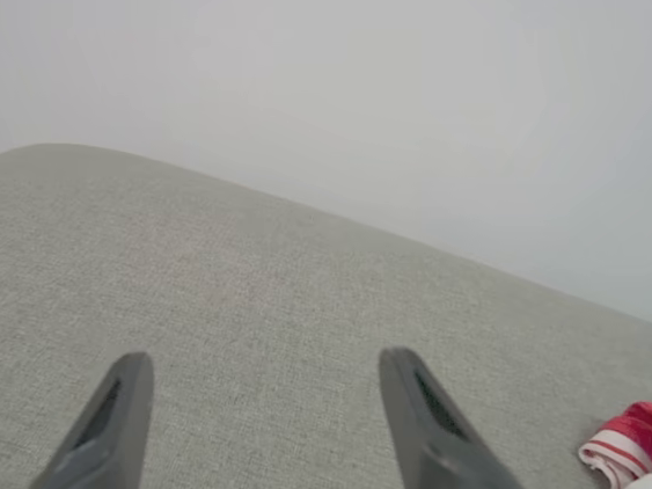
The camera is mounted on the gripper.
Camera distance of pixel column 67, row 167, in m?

Around 0.458 m.

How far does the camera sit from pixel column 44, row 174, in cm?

Around 43.9 cm.

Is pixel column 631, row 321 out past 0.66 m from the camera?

No.

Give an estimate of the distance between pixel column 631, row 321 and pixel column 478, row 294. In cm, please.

Around 14.8 cm.

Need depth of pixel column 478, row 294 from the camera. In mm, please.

Around 433 mm.

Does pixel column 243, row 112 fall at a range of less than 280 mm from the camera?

No.

